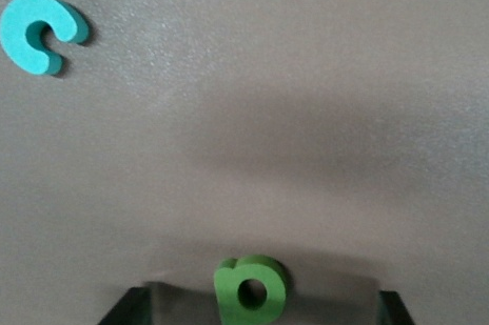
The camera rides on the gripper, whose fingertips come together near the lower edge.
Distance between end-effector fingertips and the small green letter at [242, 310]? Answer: 2.2 centimetres
